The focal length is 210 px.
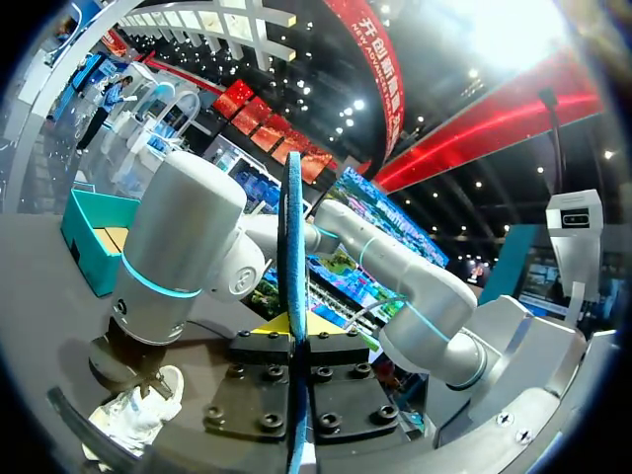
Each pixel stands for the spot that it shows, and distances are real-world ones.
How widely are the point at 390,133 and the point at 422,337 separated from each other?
5136mm

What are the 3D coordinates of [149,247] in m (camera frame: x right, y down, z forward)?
(-0.127, 0.009, 0.131)

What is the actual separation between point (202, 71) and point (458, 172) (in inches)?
322.38

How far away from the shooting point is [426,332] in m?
0.269

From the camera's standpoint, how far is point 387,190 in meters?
5.421

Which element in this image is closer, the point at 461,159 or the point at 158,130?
the point at 461,159

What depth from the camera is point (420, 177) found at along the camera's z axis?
4.293 m

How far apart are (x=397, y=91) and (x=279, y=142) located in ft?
12.031

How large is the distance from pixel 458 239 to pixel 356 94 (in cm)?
524.0

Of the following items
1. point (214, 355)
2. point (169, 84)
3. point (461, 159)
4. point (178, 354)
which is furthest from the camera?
point (169, 84)

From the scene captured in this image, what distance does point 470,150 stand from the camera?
2.752m

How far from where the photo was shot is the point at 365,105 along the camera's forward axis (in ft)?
13.421

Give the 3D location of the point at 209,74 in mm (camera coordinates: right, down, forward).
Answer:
(-3339, -5457, 4873)

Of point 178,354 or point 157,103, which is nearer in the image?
point 178,354

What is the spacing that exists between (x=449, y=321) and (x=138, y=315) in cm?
40.6

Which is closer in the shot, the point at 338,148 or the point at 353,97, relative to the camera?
the point at 353,97

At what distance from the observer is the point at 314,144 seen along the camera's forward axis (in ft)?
19.373

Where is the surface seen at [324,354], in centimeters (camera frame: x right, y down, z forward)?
(0.6, 4.6, 7.3)

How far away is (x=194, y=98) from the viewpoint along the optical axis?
4075 mm

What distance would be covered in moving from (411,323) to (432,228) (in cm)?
692.4

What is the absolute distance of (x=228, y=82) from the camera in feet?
16.654

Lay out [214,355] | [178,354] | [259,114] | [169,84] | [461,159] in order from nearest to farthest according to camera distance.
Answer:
[178,354] < [214,355] < [461,159] < [169,84] < [259,114]

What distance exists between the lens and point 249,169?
553.6 centimetres
